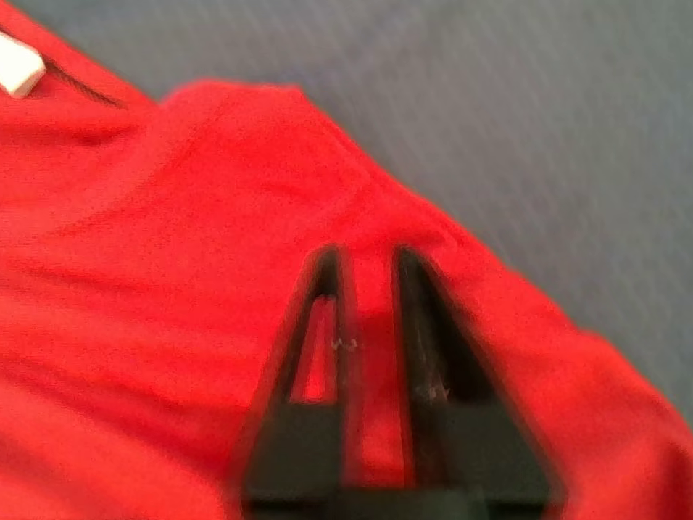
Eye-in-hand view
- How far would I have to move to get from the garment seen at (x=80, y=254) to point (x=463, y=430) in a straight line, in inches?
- ~5.2in
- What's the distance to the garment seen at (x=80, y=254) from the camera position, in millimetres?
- ~150mm
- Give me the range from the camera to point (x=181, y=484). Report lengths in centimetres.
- ~13.7cm
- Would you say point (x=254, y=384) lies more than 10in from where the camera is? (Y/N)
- N
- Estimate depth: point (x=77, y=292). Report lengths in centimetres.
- ~15.1cm
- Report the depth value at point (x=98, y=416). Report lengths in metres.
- ~0.146m
